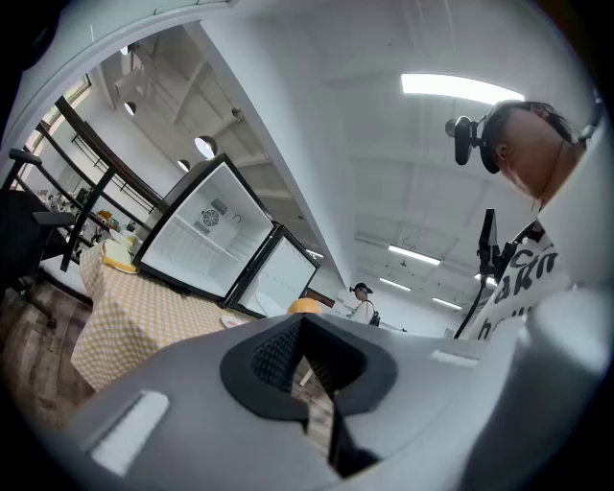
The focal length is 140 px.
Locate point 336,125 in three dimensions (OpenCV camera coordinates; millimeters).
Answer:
(509, -2025, 2015)

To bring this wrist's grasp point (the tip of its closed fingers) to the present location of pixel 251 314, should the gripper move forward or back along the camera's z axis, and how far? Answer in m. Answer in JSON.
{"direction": "forward", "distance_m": 0.507}

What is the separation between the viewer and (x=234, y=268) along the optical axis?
2.114 feet

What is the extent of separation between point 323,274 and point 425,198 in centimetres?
485.7

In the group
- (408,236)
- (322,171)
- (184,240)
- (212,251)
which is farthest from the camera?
(408,236)

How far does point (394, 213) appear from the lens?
10.228 feet

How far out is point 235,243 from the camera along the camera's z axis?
73.2 centimetres

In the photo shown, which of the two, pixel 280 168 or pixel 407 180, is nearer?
pixel 280 168

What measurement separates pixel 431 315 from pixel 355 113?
7.250 metres

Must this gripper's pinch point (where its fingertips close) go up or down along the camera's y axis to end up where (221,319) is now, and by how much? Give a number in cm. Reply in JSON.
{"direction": "down", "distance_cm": 23.0}

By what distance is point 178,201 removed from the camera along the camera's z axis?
33.9 centimetres

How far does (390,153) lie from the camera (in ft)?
6.769

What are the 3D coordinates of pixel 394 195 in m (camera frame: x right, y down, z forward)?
(1.894, -1.057, 2.727)

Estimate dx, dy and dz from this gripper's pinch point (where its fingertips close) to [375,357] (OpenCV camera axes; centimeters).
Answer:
(2.3, -0.3, -5.9)

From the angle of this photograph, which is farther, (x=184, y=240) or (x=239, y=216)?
(x=239, y=216)

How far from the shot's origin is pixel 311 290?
20.036ft

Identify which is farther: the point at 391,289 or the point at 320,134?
the point at 391,289

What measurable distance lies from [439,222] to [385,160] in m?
1.866

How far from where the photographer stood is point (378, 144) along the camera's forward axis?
2.037 metres

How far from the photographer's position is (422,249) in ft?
11.481

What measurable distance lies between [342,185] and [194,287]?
299.7 cm

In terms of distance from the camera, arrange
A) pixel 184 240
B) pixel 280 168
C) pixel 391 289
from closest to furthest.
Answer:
pixel 184 240 < pixel 280 168 < pixel 391 289

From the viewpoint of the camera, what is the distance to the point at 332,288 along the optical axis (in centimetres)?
608.4

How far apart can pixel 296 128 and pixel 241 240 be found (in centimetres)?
163.4

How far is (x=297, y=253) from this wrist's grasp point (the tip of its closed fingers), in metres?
0.689

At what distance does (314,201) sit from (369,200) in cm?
175.6

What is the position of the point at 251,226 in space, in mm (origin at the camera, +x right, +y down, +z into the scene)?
(-294, -96, 752)
